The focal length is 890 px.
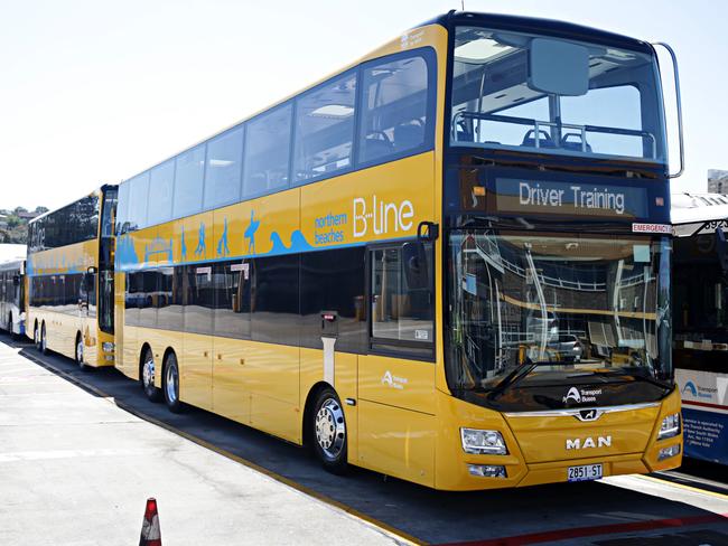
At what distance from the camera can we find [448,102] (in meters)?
7.39

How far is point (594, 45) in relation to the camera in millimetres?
8250

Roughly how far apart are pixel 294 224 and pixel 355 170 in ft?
5.45

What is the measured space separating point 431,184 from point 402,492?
3190mm

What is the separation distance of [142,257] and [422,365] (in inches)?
402

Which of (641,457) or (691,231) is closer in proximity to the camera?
(641,457)

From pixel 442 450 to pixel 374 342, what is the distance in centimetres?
154

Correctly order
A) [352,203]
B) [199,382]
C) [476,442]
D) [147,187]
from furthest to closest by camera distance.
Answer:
[147,187]
[199,382]
[352,203]
[476,442]

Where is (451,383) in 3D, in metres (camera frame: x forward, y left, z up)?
(7.21, -0.71, -0.90)

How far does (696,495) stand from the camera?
8.69m

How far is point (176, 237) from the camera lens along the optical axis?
14.6 metres

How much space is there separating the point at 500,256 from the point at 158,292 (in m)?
9.50

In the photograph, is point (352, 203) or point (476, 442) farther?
point (352, 203)

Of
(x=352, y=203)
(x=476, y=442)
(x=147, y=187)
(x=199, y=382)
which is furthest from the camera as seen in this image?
(x=147, y=187)

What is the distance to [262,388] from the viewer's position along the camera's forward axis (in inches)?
436

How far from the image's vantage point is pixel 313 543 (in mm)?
6730

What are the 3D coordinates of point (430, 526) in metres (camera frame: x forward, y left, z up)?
(7.43, -0.56, -2.13)

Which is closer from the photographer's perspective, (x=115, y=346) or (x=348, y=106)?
(x=348, y=106)

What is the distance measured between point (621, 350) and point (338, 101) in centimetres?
391

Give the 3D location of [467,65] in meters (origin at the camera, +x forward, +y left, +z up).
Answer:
(7.61, -0.89, 1.78)

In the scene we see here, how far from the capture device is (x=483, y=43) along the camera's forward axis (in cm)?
766

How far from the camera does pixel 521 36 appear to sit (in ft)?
25.7

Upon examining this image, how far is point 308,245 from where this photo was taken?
32.4 ft
